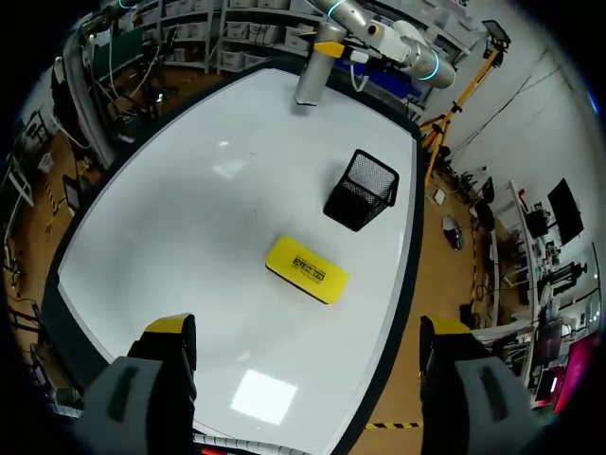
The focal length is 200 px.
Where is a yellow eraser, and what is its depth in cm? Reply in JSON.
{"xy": [291, 260], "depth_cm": 25.7}
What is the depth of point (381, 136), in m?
0.490
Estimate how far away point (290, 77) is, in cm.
52.7
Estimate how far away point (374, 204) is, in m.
0.256
